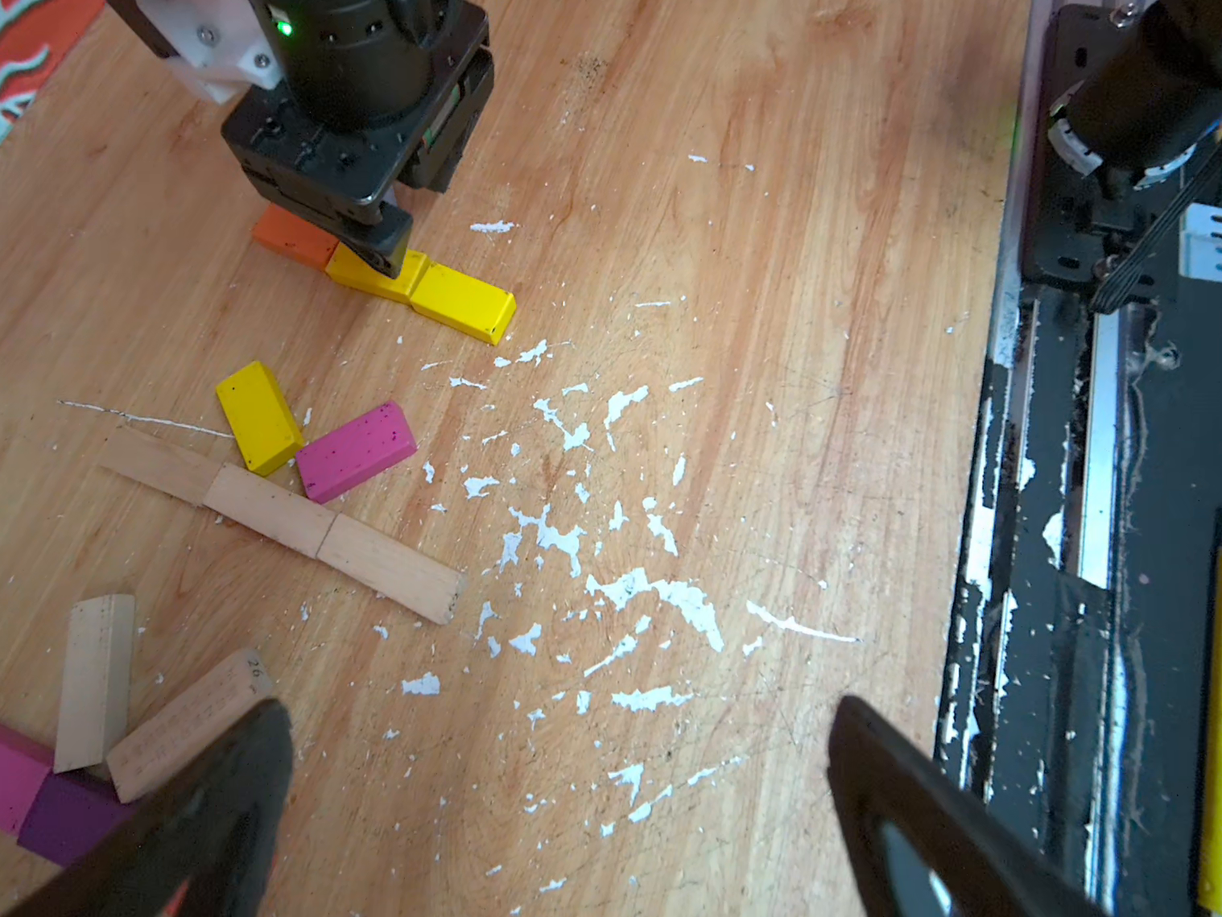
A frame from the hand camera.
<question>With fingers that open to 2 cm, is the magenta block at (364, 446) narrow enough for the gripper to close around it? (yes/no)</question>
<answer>No.</answer>
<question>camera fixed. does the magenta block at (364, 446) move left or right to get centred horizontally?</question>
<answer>Right.</answer>
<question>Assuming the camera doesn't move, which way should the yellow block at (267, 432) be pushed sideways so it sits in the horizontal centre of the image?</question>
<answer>Right.</answer>
